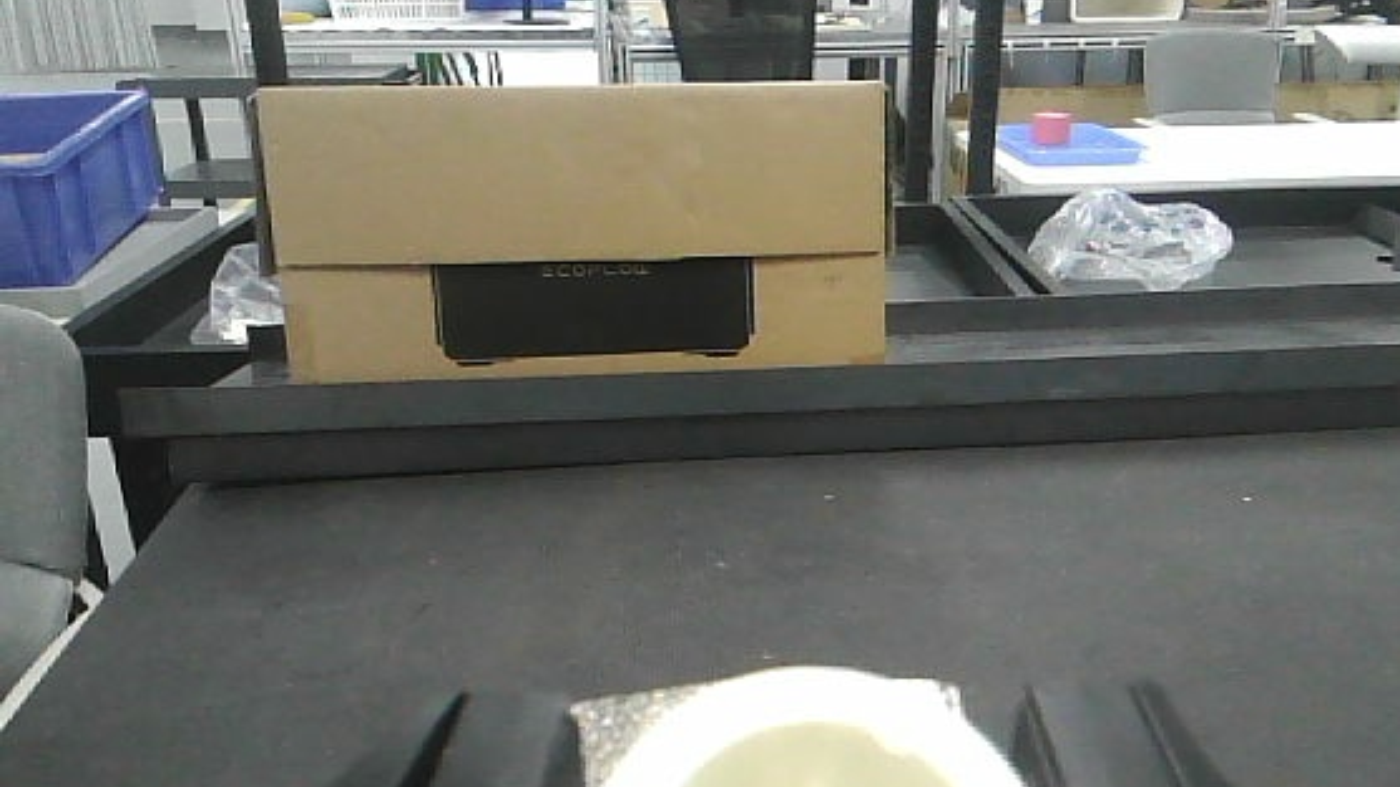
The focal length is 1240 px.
- Work out how long the cardboard box at column 657, row 227 is.
- 17.9 in
- Find the true width of the cardboard box at column 657, row 227.
- 8.4 in
- Estimate depth: the cardboard box at column 657, row 227.
- 37.0 in
